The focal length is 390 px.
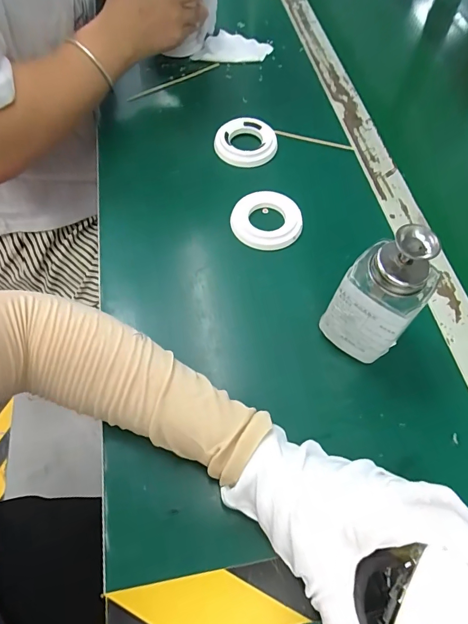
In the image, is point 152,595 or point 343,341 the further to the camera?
point 343,341

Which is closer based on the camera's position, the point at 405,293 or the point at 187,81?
the point at 405,293

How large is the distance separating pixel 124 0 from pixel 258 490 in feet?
1.735

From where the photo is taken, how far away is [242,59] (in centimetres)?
55.7

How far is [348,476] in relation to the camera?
0.238 metres

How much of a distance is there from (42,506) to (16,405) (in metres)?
0.731

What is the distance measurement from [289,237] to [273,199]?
0.159 feet

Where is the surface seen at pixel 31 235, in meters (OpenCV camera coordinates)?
(-0.290, -0.109, 0.555)

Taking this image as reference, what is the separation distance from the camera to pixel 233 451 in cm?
24.3

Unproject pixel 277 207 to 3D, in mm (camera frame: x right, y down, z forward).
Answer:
(46, -110, 412)

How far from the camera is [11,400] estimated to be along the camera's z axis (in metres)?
1.070

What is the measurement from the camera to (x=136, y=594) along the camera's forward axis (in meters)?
0.251

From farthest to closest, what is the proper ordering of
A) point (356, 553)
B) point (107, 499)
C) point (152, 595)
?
point (107, 499) → point (152, 595) → point (356, 553)

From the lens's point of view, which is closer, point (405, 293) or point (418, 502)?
point (418, 502)

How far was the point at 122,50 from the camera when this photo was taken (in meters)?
0.465

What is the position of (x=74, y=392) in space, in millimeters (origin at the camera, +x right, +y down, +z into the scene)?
(-111, 56, 269)

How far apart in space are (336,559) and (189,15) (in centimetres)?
59.6

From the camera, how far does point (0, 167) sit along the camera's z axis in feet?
1.313

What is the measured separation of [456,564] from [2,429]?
1.147 metres

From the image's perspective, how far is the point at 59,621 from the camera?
0.391 metres

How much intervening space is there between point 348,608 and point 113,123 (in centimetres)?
54.7

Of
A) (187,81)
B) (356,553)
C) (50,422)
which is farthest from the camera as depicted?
(50,422)

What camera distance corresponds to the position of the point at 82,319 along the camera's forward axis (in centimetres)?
27.4
